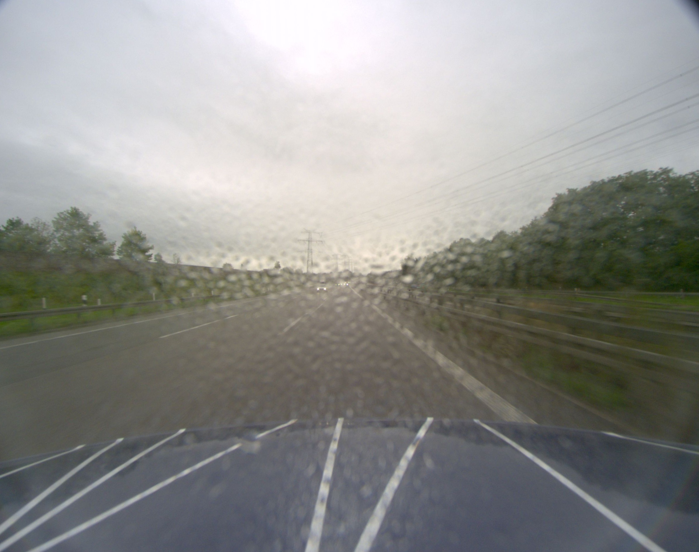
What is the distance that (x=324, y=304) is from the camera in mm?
20074

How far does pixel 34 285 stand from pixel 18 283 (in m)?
1.03

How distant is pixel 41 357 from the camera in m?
6.51

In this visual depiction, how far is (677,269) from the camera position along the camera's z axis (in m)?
32.0

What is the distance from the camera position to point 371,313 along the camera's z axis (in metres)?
14.0

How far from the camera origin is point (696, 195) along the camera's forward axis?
116 ft

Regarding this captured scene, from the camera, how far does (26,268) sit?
25211 mm

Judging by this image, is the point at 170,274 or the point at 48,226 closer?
the point at 48,226

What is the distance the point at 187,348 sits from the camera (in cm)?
708

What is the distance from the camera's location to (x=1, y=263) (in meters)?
23.6

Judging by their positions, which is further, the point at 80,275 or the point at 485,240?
the point at 485,240

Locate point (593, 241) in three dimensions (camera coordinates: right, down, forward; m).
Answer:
(42.11, -5.91, 47.58)

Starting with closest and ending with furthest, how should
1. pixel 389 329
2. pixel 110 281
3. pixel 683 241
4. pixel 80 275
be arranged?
pixel 389 329 < pixel 80 275 < pixel 110 281 < pixel 683 241

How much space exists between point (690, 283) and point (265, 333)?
47.0 m

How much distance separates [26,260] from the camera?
82.7 feet

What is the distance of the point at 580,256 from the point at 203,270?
64.9 m

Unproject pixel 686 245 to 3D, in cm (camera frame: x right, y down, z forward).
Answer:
(4009, -348, 3300)

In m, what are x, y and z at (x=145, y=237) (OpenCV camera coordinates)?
(-37.40, -6.91, 47.51)

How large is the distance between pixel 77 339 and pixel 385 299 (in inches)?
761

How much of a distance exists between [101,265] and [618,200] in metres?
72.1

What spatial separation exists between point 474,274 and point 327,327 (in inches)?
2668

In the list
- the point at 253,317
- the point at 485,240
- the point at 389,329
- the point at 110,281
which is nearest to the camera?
the point at 389,329

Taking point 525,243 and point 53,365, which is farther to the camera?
point 525,243
